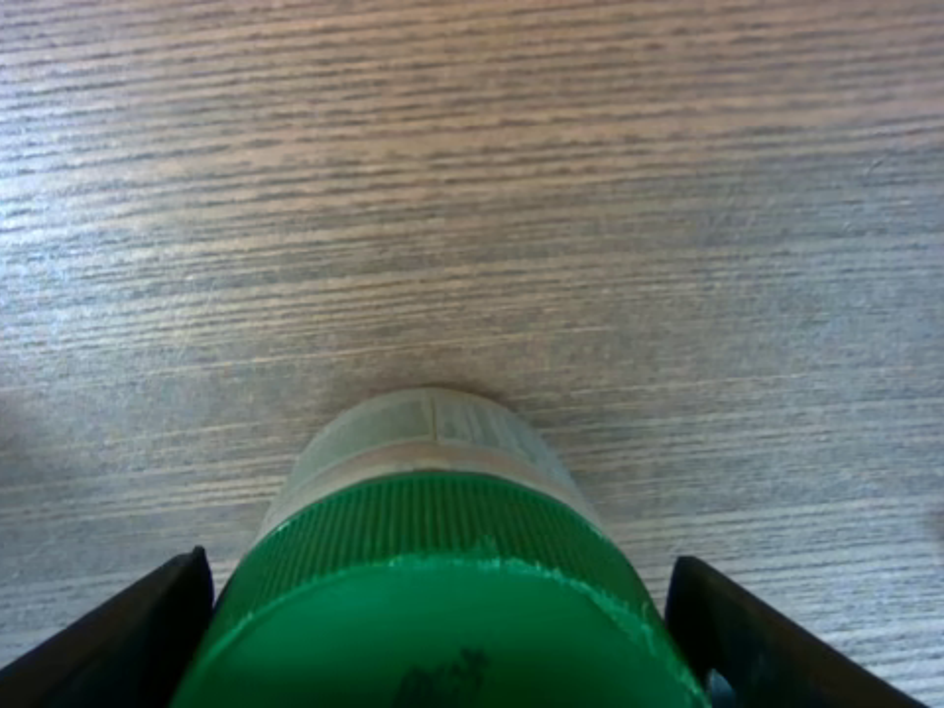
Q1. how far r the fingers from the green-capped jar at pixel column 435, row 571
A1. 32 mm

